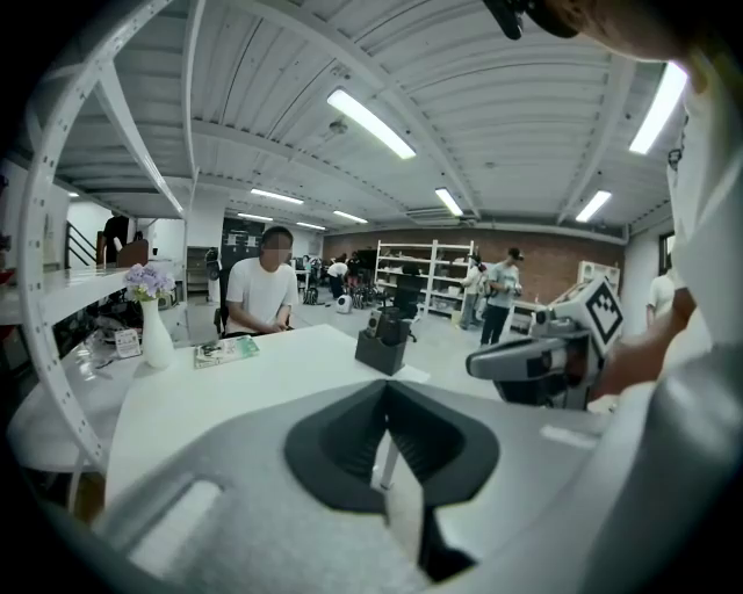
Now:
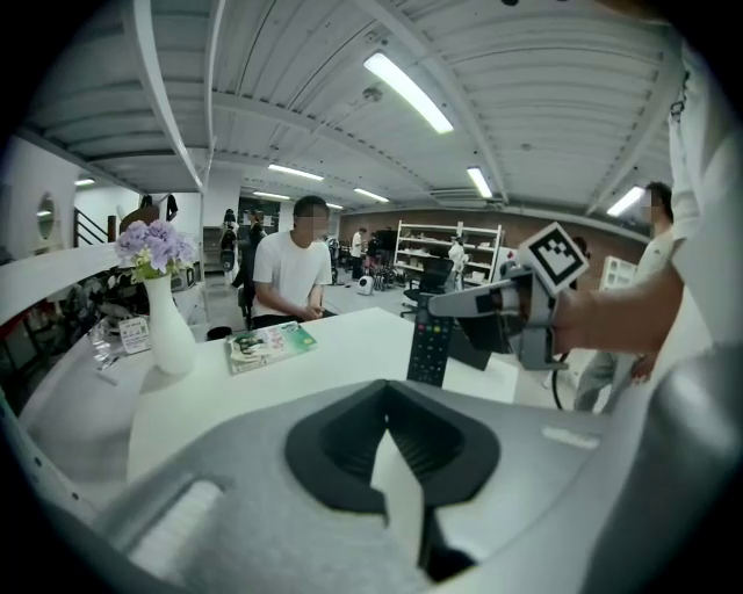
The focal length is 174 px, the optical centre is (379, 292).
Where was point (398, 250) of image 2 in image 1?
[378, 268]
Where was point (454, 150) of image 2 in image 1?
[422, 172]
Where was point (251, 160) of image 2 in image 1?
[235, 184]
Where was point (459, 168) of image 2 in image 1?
[429, 189]
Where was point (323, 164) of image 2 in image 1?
[303, 188]
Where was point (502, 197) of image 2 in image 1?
[473, 214]
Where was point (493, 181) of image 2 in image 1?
[463, 199]
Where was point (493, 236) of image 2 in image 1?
[467, 251]
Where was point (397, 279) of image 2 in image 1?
[376, 296]
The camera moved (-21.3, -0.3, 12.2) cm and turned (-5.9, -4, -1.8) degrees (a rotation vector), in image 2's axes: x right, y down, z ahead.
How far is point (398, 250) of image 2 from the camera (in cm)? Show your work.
Match in image 1: (378, 268)
Lens distortion: small
Without the rotation = (378, 268) rotated by (5.9, 4, 1.8) degrees = (391, 250)
Disparity in x = 391 - 398 = -7 px, too small to triangulate
Depth: about 526.1 cm
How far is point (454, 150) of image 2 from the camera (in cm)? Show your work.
Match in image 1: (422, 172)
Lens distortion: too large to triangulate
Depth: about 230.6 cm
